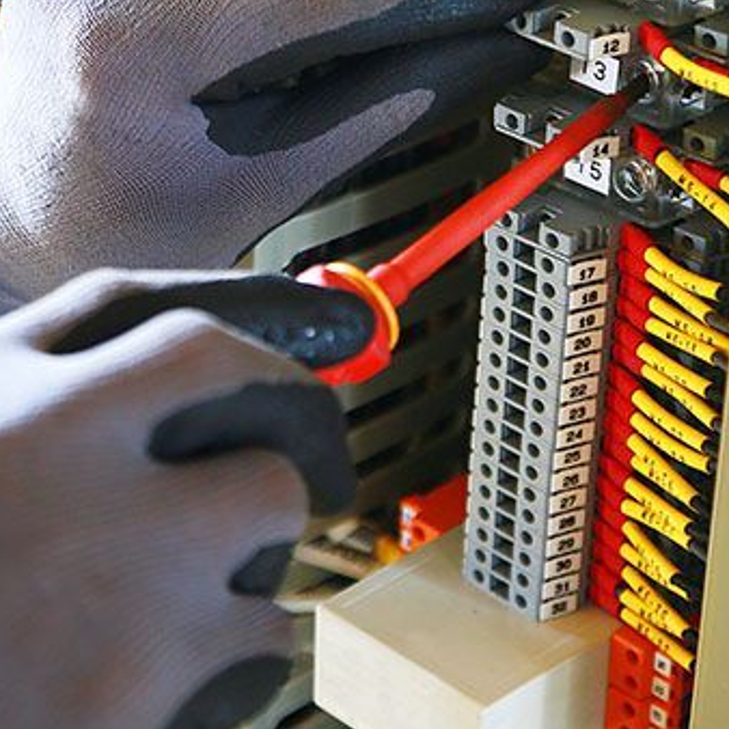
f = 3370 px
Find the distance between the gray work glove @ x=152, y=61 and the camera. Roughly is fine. It's about 0.82 m away.
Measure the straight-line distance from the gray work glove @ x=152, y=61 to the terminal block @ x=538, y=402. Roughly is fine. Straight line: 0.13 m.
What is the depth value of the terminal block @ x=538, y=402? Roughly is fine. The depth is 0.86 m.
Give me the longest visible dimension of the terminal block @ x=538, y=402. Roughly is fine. I make the terminal block @ x=538, y=402 about 0.11 m.
